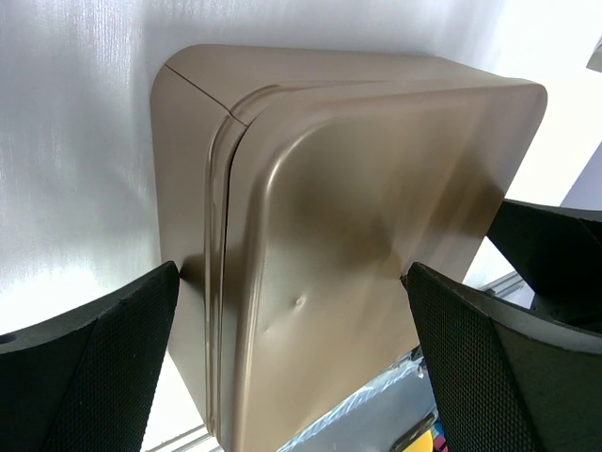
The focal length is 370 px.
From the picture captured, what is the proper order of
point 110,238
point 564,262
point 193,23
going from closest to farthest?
1. point 193,23
2. point 110,238
3. point 564,262

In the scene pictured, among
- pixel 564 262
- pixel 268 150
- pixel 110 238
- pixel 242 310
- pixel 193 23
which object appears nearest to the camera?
pixel 268 150

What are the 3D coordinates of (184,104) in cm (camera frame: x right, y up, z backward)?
(-3.6, 3.8, -11.3)

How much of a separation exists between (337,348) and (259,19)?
0.140m

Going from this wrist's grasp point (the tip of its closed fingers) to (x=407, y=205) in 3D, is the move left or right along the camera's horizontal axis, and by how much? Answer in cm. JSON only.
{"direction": "right", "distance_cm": 4.3}

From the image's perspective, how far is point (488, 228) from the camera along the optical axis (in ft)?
0.741

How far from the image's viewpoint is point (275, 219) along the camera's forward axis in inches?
3.73

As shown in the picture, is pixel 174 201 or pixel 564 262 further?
pixel 564 262

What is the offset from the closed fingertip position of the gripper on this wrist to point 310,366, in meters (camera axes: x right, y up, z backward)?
(0.007, -0.040, -0.005)

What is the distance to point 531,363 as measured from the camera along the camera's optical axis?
72 millimetres

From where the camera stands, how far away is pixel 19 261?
0.134 meters

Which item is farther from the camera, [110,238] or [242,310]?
[110,238]

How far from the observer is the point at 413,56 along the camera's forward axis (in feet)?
0.616

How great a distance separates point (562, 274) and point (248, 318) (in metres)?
0.214

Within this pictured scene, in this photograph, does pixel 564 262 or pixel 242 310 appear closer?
pixel 242 310

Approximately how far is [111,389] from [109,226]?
0.074 m

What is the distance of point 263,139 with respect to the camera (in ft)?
0.287

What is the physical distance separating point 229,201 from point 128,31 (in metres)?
0.071

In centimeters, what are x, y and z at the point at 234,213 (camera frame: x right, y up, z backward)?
(-1.8, 0.4, -9.7)

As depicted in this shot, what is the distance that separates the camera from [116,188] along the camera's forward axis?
14.2 centimetres

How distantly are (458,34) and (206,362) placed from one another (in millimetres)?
228

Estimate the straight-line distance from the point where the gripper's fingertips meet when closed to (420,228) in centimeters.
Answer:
5.8

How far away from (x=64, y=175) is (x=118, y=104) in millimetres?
31

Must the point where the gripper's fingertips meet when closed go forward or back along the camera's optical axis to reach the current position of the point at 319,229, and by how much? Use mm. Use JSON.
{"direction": "back", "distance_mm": 41}

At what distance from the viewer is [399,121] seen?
108mm

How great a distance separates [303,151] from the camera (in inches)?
3.50

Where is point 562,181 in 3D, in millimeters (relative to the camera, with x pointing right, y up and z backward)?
(385, 69, -539)
